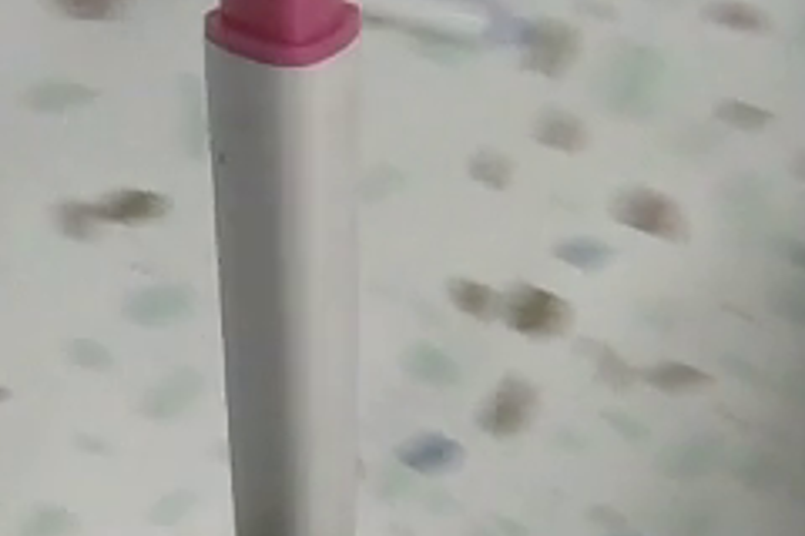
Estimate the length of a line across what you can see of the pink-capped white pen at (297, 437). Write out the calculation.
Actual size: about 1.1 cm
Edges: (229, 437), (353, 437)
Apparent size = 353 - 229 = 124 px
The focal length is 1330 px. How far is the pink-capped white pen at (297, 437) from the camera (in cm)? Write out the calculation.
Distance from the camera = focal length * actual size / apparent size = 1330 * 1.1 / 124 = 11.8 cm
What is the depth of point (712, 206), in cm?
36.9
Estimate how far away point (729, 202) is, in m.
0.371
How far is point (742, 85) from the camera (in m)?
0.350
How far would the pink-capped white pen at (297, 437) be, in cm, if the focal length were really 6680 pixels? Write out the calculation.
Distance from the camera = focal length * actual size / apparent size = 6680 * 1.1 / 124 = 59.3 cm
